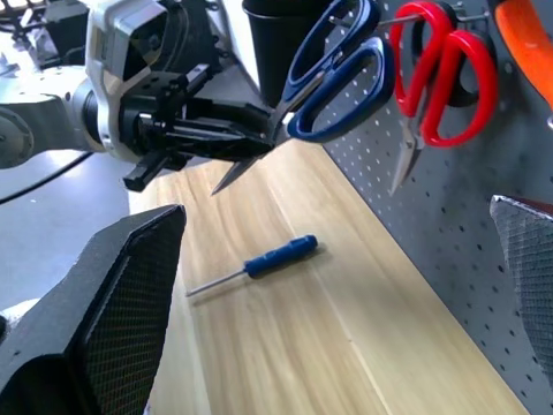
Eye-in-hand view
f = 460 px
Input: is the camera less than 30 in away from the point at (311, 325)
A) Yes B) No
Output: A) Yes
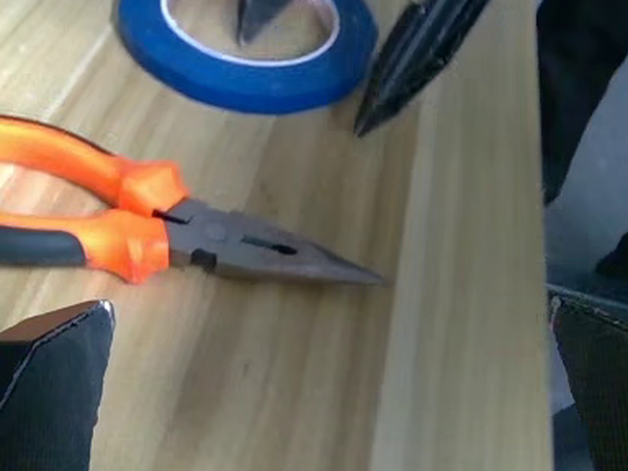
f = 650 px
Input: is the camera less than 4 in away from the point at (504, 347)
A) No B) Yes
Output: A) No
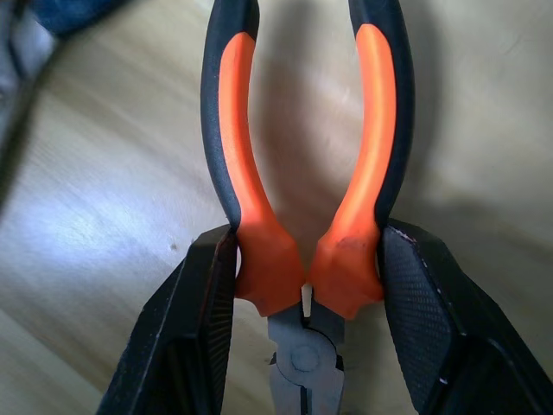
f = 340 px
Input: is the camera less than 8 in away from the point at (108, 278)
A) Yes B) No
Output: A) Yes
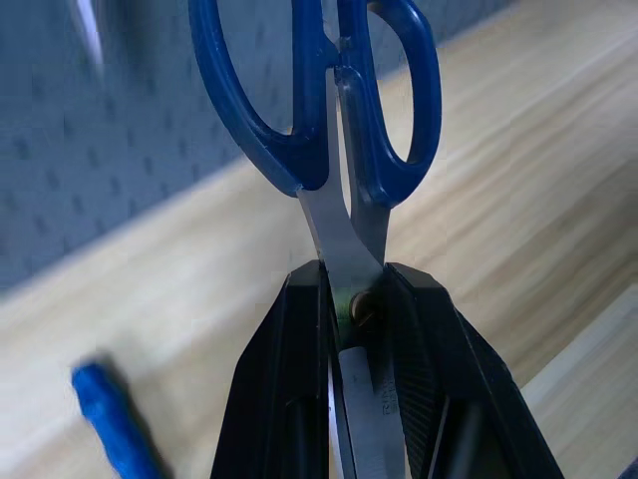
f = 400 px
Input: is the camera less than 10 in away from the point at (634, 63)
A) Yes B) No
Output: B) No
